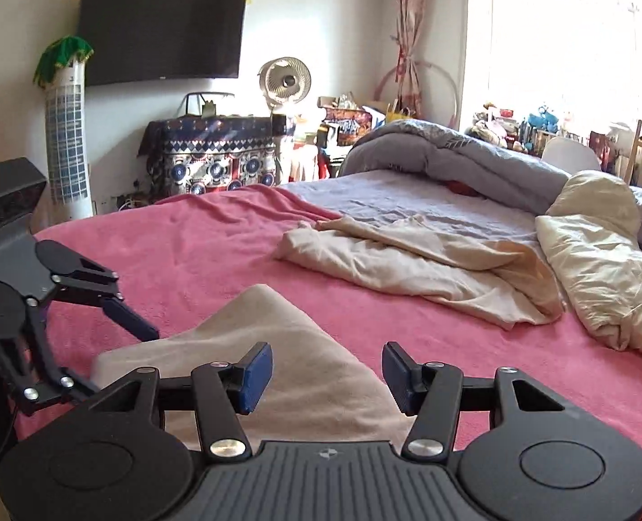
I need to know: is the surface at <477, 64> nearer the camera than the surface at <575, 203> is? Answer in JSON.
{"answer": false}

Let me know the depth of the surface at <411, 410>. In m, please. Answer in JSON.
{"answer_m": 0.09}

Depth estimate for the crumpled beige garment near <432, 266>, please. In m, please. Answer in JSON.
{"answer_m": 0.46}

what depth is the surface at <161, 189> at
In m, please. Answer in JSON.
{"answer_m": 1.42}

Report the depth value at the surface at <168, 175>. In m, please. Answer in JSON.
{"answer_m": 1.36}

